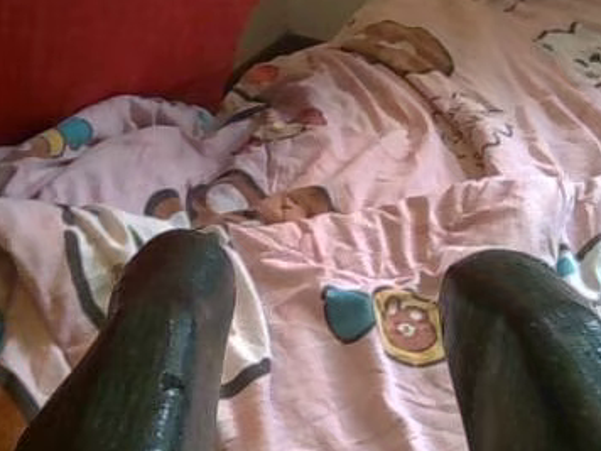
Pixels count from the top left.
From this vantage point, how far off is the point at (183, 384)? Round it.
7 cm

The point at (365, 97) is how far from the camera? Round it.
85 cm

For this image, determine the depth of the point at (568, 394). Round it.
6 cm

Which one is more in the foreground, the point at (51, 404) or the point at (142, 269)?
the point at (51, 404)

